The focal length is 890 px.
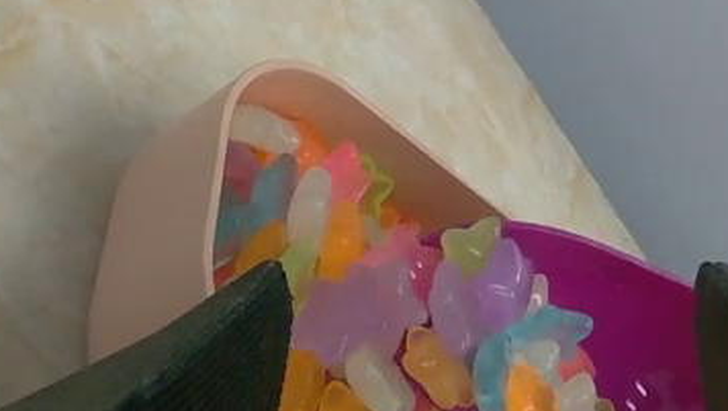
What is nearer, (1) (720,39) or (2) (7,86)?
(2) (7,86)

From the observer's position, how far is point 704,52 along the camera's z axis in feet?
1.599

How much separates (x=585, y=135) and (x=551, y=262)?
0.311 metres

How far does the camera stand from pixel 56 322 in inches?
7.50

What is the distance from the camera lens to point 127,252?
0.186 metres

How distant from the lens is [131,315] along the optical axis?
0.176 metres

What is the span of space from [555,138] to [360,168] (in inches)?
9.95

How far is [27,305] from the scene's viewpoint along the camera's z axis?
7.37 inches

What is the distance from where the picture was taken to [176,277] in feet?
0.556

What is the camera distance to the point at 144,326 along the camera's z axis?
0.564ft

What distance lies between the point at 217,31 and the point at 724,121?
35.0cm

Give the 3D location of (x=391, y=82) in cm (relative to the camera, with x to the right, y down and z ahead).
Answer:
(1.2, -4.7, 34.2)

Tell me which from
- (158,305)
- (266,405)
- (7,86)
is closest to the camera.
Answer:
(266,405)

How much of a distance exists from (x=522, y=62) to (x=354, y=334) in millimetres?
352

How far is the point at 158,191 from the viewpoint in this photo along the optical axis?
0.188m

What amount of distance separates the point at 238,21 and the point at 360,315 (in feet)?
0.385

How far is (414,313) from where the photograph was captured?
21.4cm

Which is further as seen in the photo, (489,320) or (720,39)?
(720,39)

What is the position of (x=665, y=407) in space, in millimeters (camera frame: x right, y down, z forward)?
(85, 57, 242)

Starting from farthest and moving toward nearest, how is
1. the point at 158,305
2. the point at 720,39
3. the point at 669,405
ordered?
the point at 720,39 > the point at 669,405 > the point at 158,305

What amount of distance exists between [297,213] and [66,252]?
1.93 inches

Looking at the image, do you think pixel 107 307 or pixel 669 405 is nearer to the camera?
pixel 107 307

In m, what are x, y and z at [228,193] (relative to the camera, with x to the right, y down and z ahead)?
(-0.027, -0.003, 0.188)
